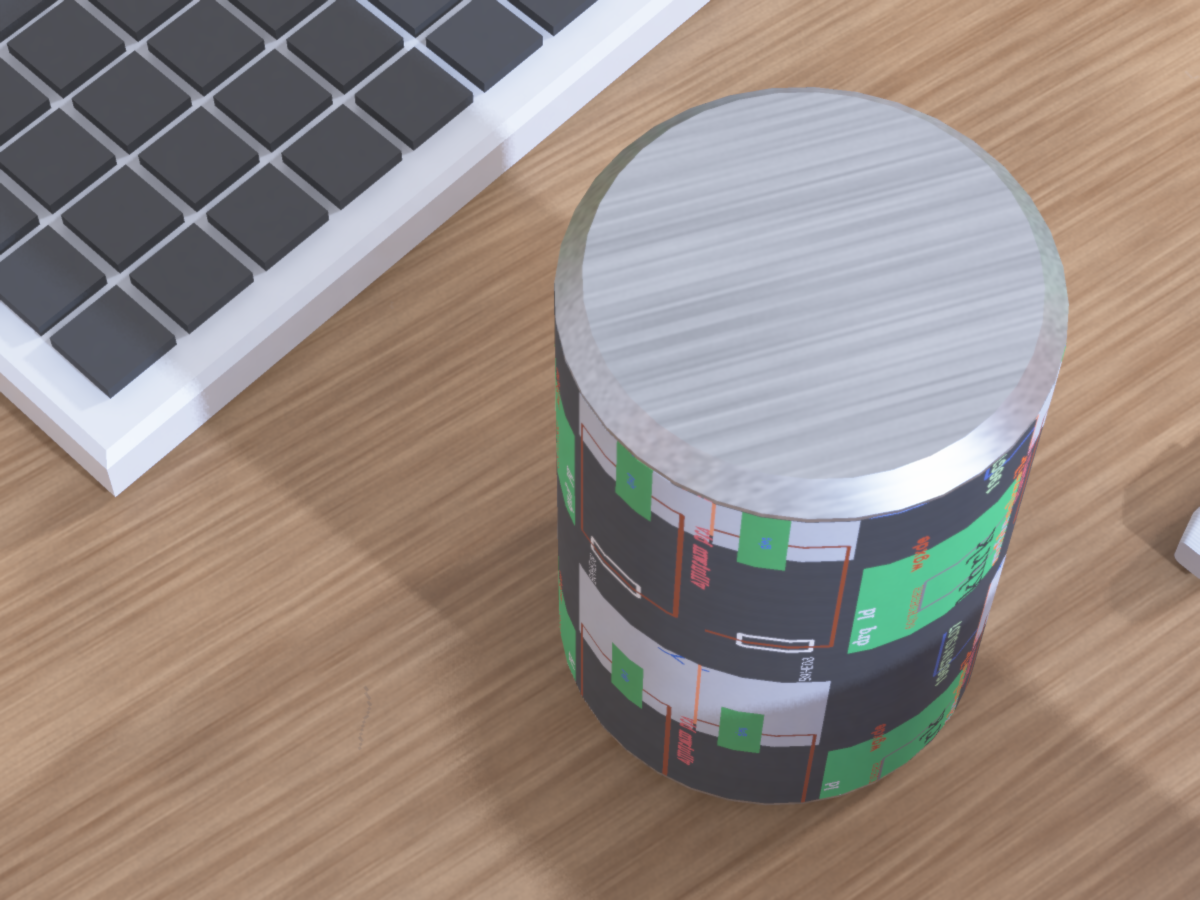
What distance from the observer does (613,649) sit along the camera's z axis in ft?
1.450

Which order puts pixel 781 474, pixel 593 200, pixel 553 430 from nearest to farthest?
pixel 781 474, pixel 593 200, pixel 553 430

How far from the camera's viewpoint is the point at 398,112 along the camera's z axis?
52.1 cm

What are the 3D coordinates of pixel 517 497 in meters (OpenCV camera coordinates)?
(-0.015, 0.009, 0.500)

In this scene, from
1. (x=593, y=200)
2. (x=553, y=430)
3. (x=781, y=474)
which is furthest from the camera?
(x=553, y=430)

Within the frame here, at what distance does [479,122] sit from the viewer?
1.719 ft

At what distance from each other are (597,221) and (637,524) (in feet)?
0.145

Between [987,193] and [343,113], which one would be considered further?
[343,113]

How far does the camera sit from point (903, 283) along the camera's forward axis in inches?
15.42

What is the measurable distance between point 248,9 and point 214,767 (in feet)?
0.501

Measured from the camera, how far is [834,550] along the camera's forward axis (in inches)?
15.17

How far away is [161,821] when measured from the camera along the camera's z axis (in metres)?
0.468

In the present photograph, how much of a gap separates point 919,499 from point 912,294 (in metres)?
0.031

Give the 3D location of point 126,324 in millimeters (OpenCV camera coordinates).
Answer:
(-86, -23, 497)

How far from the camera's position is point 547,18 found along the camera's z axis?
0.533 meters

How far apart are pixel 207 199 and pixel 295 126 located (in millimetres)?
23

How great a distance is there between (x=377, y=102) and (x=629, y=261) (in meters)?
0.143

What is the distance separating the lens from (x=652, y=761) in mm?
466

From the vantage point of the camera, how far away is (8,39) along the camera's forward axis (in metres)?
0.533

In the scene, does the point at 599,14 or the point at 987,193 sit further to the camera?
the point at 599,14

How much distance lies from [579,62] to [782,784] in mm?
154

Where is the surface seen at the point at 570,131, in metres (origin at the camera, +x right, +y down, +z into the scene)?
(-0.006, -0.063, 0.540)
